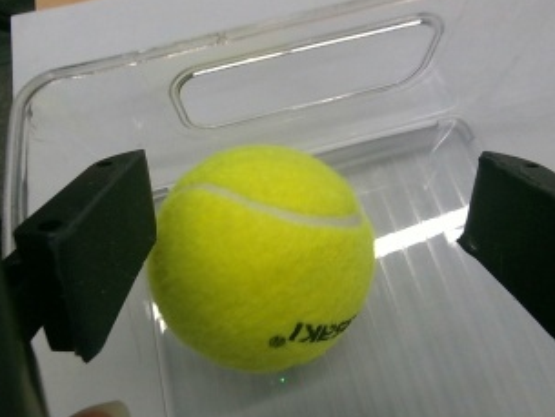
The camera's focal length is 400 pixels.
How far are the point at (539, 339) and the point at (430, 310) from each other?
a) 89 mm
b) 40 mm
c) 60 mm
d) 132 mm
b)

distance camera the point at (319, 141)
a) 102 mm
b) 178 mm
b)

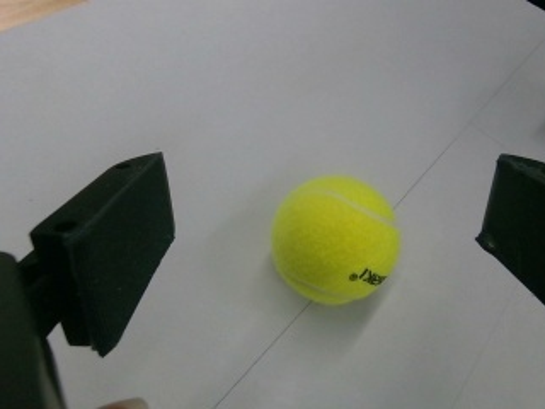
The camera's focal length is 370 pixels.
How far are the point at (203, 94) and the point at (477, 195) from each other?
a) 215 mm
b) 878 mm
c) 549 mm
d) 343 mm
a)

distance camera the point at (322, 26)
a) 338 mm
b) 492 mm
a)

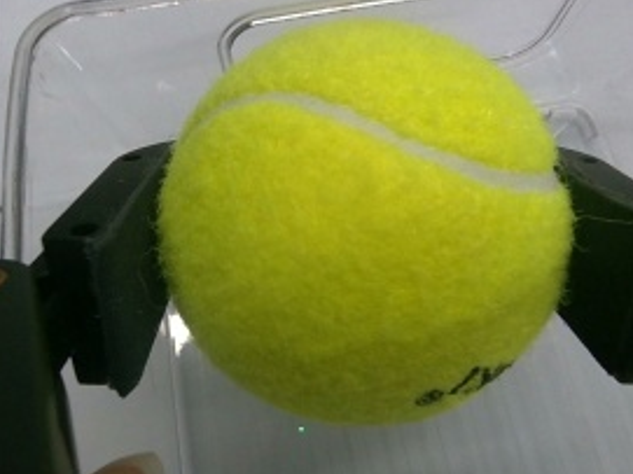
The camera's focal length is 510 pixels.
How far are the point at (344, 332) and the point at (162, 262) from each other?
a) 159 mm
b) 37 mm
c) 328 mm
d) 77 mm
b)

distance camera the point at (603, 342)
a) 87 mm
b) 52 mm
a)

